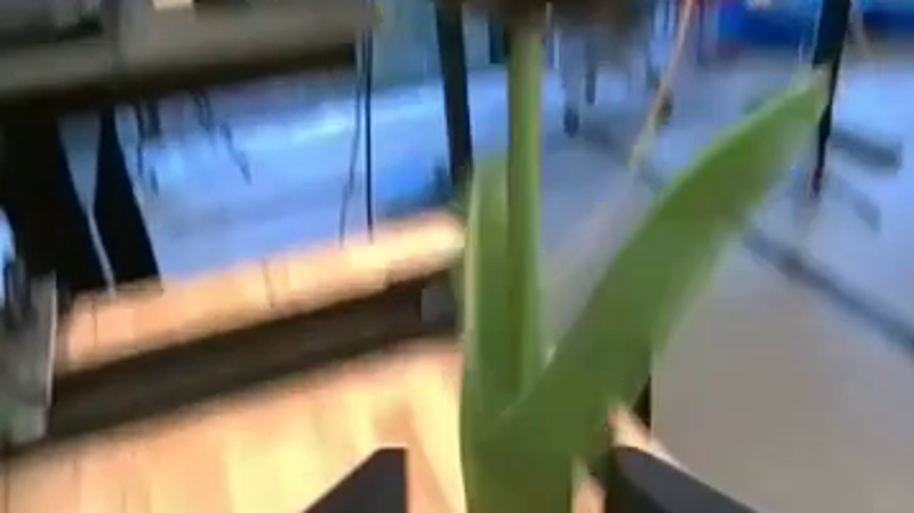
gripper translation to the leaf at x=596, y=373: right by 1.0 centimetres / up by 1.4 centimetres / forward by 0.3 centimetres
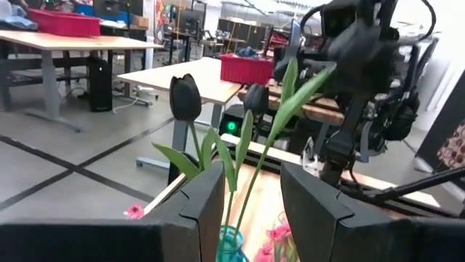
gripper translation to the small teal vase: left by 1.4 centimetres / down by 19.9 centimetres / forward by 14.3 centimetres
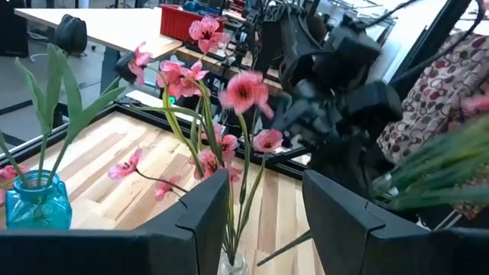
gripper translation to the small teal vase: left by 28.5 centimetres / down by 14.1 centimetres / forward by 17.5 centimetres
